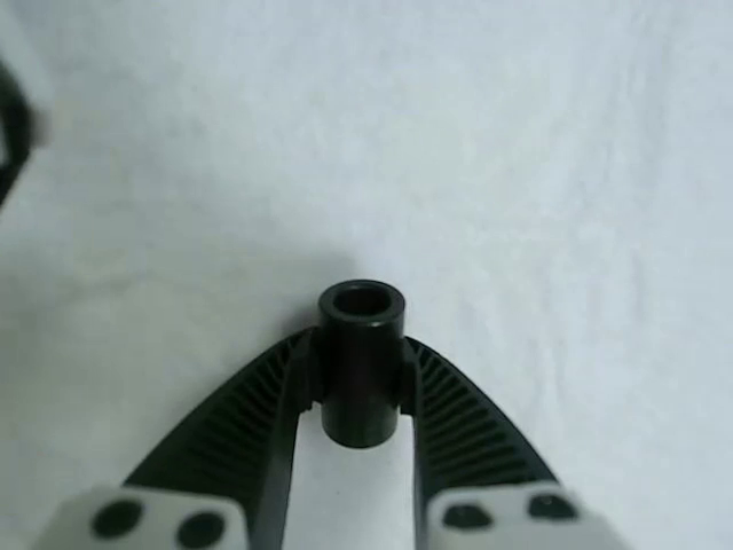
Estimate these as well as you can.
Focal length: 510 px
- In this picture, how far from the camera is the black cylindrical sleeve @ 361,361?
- The z-distance from the camera to the black cylindrical sleeve @ 361,361 is 11.2cm.
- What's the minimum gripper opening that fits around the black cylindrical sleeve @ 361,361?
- The breadth of the black cylindrical sleeve @ 361,361 is about 1.8cm.
